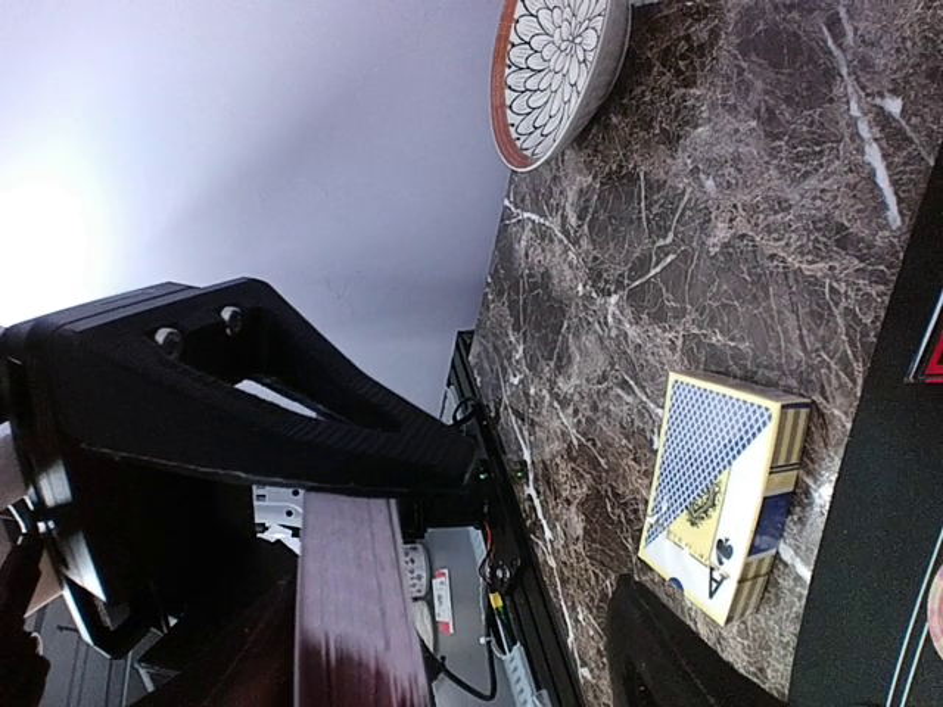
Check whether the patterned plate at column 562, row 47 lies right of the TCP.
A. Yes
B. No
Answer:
A. Yes
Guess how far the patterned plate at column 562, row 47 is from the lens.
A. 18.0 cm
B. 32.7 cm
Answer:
B. 32.7 cm
